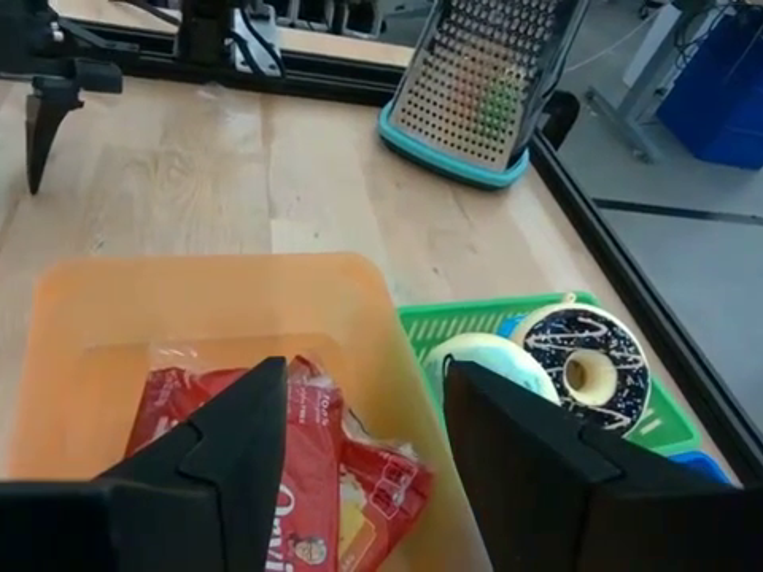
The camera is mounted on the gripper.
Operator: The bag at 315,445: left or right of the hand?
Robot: left
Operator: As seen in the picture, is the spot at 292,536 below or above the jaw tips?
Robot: below
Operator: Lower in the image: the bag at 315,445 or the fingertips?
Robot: the bag at 315,445
